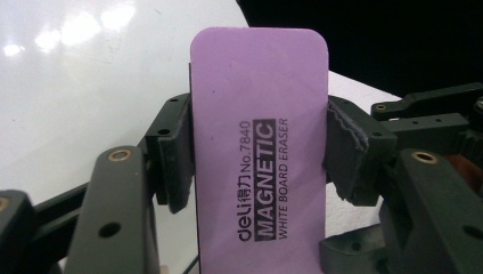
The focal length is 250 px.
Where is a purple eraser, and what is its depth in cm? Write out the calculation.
Location: (260, 70)
Edges: (195, 151), (324, 151)
Apparent span = 324 − 195 = 129 px
Real span ≈ 5.3 cm
Depth = focal length × real span ÷ apparent span = 250 × 5.3 ÷ 129 = 10.3 cm
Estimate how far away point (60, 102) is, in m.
0.122
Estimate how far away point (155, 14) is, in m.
0.160
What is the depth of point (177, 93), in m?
0.167
